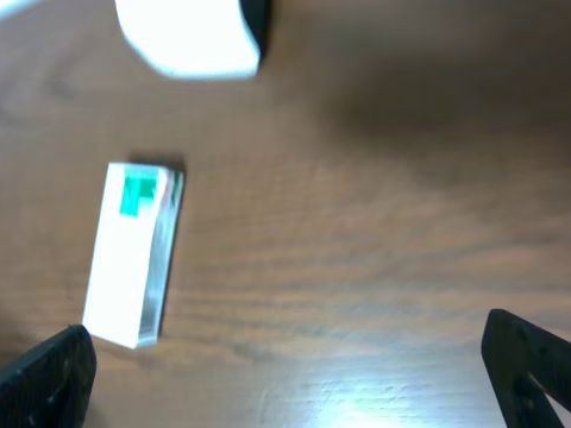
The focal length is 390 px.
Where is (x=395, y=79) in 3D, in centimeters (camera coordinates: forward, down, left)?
(24.7, -8.6, -7.0)

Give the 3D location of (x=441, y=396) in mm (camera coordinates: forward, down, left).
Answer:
(220, 104, -89)

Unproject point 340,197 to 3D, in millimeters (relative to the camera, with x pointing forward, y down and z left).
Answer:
(251, -10, -36)

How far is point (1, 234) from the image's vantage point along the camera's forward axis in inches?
13.84

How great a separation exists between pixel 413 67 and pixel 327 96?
57 millimetres

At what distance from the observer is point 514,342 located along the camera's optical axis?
0.268ft

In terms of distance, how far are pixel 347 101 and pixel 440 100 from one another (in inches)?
2.26

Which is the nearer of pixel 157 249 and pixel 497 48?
pixel 497 48

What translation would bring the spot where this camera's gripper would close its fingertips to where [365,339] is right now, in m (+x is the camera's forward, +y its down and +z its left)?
(0.142, 0.042, -0.051)

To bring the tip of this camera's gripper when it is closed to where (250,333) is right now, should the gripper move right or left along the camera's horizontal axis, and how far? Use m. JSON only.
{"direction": "left", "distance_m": 0.022}

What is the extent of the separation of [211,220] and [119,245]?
6.8 cm

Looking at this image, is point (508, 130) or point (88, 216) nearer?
point (508, 130)

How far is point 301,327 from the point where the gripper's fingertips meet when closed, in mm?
162

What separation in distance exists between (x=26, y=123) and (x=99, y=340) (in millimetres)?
215

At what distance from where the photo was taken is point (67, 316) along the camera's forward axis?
31.6cm

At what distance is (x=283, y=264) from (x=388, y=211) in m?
0.077

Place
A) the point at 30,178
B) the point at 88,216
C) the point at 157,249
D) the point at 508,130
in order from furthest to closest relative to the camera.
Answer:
the point at 30,178 → the point at 88,216 → the point at 157,249 → the point at 508,130

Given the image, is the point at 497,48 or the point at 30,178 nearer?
the point at 497,48

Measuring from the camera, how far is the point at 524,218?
21.6cm

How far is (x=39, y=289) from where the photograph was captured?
329 millimetres

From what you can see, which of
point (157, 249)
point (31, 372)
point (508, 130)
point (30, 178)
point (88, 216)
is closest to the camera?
point (31, 372)

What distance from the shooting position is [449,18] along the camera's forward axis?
0.788 ft

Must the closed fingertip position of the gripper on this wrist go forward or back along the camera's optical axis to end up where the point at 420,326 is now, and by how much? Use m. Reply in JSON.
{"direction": "forward", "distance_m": 0.133}

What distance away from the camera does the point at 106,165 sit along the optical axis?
31.8 centimetres

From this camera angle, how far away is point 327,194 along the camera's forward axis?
254 mm

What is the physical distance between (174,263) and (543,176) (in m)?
0.244

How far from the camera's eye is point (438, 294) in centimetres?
22.6
